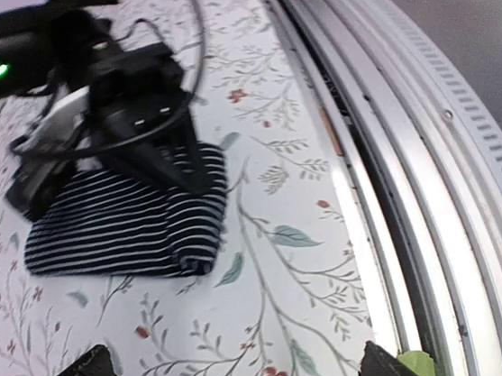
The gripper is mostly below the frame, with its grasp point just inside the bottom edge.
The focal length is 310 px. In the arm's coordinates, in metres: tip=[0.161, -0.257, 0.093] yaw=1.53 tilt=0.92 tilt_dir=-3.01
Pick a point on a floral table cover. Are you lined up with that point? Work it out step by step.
Floral table cover: pixel (251, 345)
Where the gripper would land if lowered vertically: (270, 358)
Gap right in the picture ≈ -0.012 m
Gap up in the picture ≈ 0.009 m
Picture right, in the arm's axes = (cos(yaw), sin(yaw)) = (cos(1.53), sin(1.53)) = (0.041, 0.999)
Picture up, in the arm's axes = (-sin(yaw), cos(yaw)) = (-0.999, 0.041)
Move = gap right × picture right + gap up × picture up = -0.012 × (0.041, 0.999) + 0.009 × (-0.999, 0.041) = (-0.009, -0.012) m
New position = tip + move = (0.161, -0.257) + (-0.009, -0.012) = (0.152, -0.269) m
Length of the move = √((-0.009)² + (-0.012)²) = 0.015 m
Lined up (within 0.02 m)? 0.015 < 0.02, so yes
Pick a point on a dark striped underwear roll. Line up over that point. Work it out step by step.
Dark striped underwear roll: pixel (111, 224)
Where the gripper would land if lowered vertically: (270, 358)
Gap right in the picture ≈ -0.120 m
Gap up in the picture ≈ 0.096 m
Picture right, in the arm's axes = (cos(yaw), sin(yaw)) = (cos(1.53), sin(1.53)) = (0.041, 0.999)
Picture up, in the arm's axes = (-sin(yaw), cos(yaw)) = (-0.999, 0.041)
Move = gap right × picture right + gap up × picture up = -0.120 × (0.041, 0.999) + 0.096 × (-0.999, 0.041) = (-0.101, -0.116) m
New position = tip + move = (0.161, -0.257) + (-0.101, -0.116) = (0.060, -0.373) m
Length of the move = √((-0.101)² + (-0.116)²) = 0.154 m
Lined up already (within 0.02 m)? 0.154 ≥ 0.02, so no
